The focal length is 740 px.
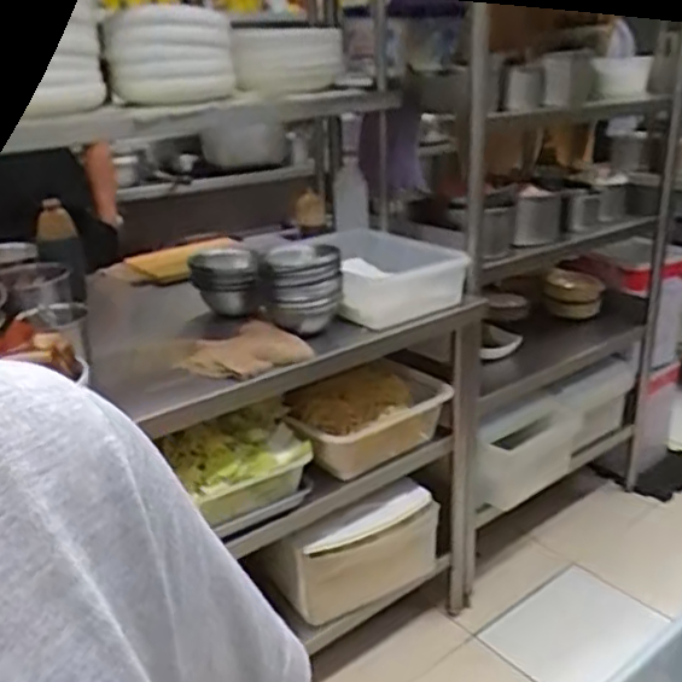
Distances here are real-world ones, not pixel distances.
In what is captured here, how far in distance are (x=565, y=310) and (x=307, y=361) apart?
1.113m

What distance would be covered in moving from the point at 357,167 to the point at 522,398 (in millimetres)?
686

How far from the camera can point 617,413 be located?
2.229 meters

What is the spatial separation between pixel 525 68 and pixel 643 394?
1198 millimetres

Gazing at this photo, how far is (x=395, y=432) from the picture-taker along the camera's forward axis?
1.499 meters

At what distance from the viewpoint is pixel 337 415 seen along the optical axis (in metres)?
1.496

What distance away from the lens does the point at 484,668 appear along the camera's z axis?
173.8 centimetres

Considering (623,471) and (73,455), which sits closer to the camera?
(73,455)

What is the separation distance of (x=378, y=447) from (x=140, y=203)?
164.0 cm

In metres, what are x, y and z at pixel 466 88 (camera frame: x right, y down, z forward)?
(0.228, -0.459, 1.337)

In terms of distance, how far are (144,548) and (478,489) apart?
64.46 inches

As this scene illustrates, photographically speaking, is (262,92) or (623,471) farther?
(623,471)

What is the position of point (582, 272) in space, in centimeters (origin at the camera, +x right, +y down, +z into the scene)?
(74.5, -21.2, 227.2)

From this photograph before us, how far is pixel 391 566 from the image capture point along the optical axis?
1.647 metres

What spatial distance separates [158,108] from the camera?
1.216 metres

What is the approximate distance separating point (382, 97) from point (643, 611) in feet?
4.513

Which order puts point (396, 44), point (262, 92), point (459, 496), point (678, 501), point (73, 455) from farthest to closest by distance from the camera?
point (678, 501), point (459, 496), point (396, 44), point (262, 92), point (73, 455)

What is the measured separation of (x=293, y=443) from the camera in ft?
4.403

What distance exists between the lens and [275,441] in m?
1.347

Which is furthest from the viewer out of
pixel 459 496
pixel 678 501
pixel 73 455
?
pixel 678 501

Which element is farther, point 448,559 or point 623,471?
point 623,471

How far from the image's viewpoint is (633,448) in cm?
234.2

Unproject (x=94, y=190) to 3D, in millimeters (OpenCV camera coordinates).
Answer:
(-710, -435, 2116)
